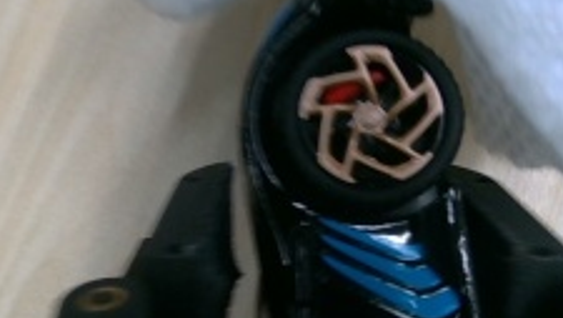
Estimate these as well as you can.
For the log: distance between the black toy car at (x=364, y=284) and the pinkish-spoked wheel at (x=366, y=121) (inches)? 1.0
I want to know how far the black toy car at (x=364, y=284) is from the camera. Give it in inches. 3.1
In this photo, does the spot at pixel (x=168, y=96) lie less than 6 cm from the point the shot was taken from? no
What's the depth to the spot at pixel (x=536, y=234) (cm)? 7.5
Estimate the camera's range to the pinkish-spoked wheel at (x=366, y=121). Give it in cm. 8.3
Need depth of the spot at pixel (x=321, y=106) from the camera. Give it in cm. 8.4
